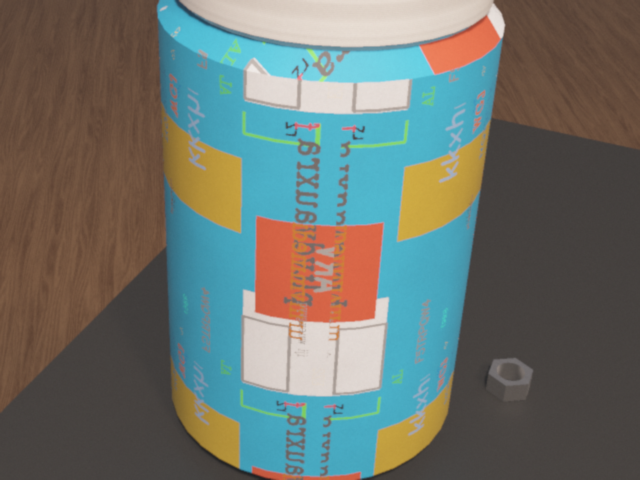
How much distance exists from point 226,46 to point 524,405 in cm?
16.2

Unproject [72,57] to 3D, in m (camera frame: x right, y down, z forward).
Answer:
(-0.390, -0.288, 1.708)

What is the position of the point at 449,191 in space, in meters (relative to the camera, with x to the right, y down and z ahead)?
(0.031, -0.012, 0.263)

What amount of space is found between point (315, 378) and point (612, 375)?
0.123 m

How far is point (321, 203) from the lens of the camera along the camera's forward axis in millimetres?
251

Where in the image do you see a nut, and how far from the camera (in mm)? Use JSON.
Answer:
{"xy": [511, 373], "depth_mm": 349}

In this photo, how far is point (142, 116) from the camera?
5.080 feet

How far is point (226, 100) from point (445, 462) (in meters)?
0.134

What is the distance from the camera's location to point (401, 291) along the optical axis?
0.888 ft

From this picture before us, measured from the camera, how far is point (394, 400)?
29.1cm

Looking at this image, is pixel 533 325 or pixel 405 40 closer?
pixel 405 40

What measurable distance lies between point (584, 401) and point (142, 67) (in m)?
1.430

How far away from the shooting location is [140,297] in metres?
0.379

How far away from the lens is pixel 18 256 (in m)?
1.240

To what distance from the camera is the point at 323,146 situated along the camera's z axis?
0.796ft

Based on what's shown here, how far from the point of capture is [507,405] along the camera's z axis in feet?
1.115

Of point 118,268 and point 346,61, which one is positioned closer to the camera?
point 346,61

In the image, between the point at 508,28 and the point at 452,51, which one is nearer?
the point at 452,51
